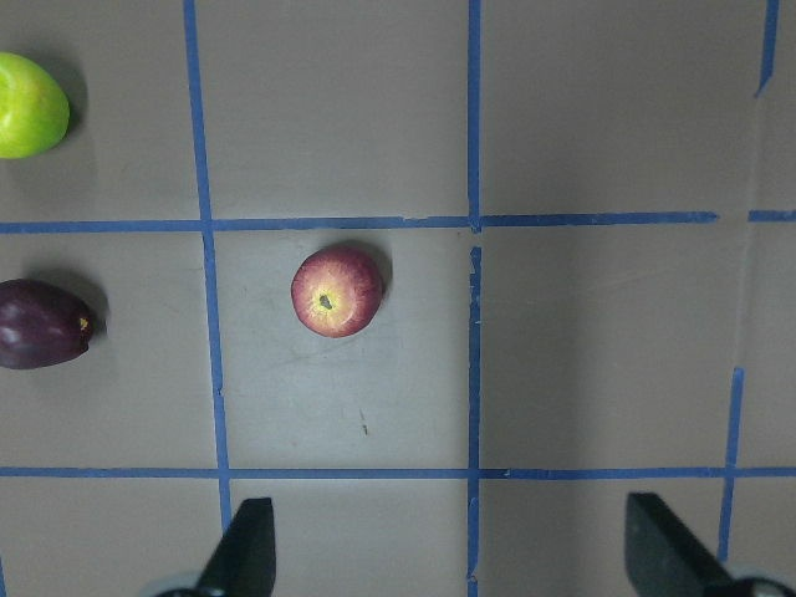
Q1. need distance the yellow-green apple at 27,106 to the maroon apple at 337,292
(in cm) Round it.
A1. 28 centimetres

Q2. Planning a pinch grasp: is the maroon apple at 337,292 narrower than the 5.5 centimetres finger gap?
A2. nope

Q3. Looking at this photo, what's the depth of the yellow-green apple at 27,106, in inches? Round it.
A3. 18 inches

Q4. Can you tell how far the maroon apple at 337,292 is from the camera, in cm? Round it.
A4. 46 centimetres

